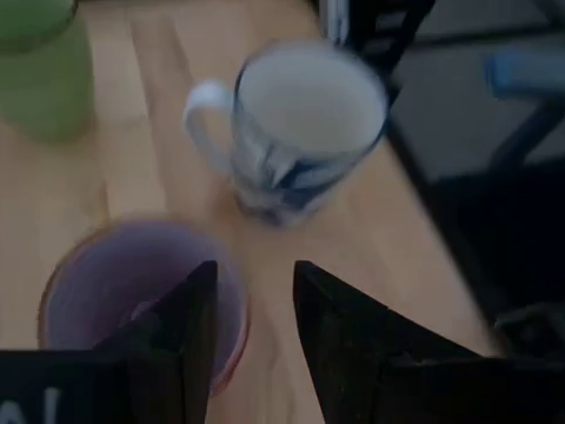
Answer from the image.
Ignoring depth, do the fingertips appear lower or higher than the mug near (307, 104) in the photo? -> lower
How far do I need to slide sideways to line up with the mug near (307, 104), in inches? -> right by 1.4in
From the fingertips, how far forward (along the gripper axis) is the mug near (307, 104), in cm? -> ~12.7cm
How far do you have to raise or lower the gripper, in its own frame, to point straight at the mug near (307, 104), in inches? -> up by 1.6in
